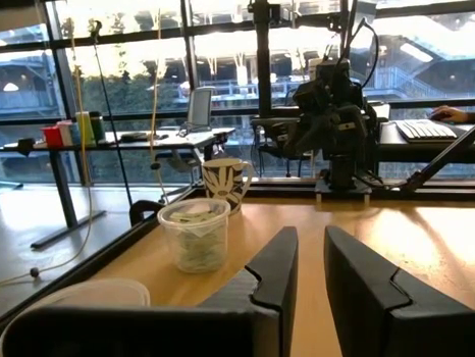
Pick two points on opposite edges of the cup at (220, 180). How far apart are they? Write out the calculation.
Real span: about 9.8 cm
Opposite edges: (203, 173), (246, 190)
Span in the image = sqrt((246 - 203)^2 + (190 - 173)^2) = 46 px
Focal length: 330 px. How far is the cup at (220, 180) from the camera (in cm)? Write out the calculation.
Distance = focal length * real span / span in the image = 330 * 9.8 / 46 = 70.3 cm
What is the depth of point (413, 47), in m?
2.905
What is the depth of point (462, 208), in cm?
66.4
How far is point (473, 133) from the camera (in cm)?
67.2
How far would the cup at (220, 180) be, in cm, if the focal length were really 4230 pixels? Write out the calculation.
Distance = focal length * real span / span in the image = 4230 * 9.8 / 46 = 901.2 cm
